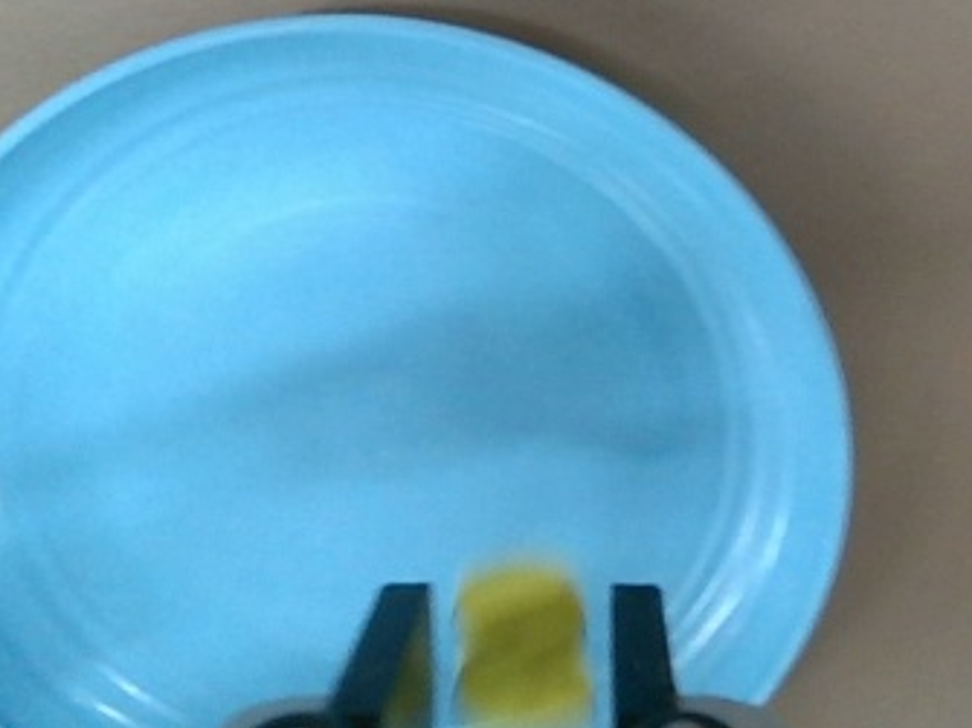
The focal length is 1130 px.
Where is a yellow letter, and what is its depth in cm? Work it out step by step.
Location: (520, 648)
Endpoints: (459, 655), (584, 655)
Apparent span = 584 - 459 = 125 px
Real span ~ 2.5 cm
Distance = focal length * real span / apparent span = 1130 * 2.5 / 125 = 22.6 cm
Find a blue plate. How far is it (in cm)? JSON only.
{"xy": [172, 358], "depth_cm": 23.3}
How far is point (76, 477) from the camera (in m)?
0.237
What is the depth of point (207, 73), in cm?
20.6
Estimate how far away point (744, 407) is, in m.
0.236
